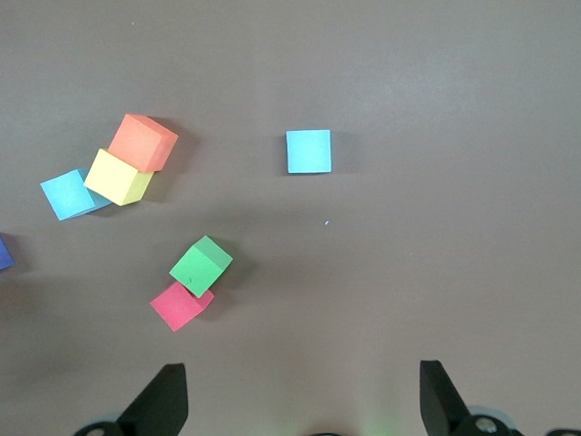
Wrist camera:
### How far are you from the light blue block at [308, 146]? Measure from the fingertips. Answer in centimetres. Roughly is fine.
42 cm

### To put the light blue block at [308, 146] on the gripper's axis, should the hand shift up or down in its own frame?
up

